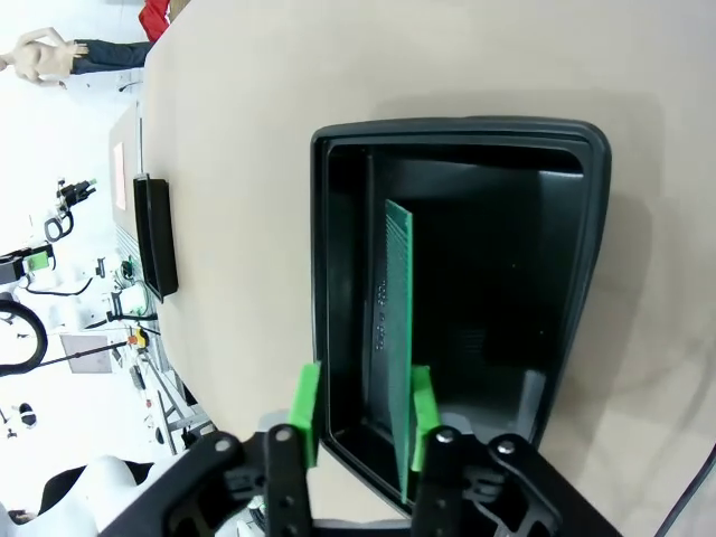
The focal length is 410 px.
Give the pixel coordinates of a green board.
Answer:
(394, 335)

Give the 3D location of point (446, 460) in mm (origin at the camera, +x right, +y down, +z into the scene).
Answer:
(23, 46, 93)

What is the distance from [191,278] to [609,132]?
485 millimetres

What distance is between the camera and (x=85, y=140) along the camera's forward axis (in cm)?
246.4

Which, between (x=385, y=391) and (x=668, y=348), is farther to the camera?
(x=385, y=391)

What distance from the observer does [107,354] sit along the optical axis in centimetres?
244.6

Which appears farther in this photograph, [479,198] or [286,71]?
[286,71]

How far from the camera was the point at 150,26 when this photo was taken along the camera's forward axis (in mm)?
2161

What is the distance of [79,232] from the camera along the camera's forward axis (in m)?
2.37

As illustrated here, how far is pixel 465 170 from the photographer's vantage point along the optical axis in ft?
0.53

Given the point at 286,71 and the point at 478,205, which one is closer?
the point at 478,205

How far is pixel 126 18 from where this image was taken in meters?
2.41

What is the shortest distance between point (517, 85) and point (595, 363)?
113 millimetres

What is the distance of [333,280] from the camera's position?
20.9 cm

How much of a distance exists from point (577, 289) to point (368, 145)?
11.0 centimetres

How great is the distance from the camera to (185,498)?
7.6 centimetres

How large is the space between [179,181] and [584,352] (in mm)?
485

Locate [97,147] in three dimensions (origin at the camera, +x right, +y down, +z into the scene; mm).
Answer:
(-2038, -1034, 2552)
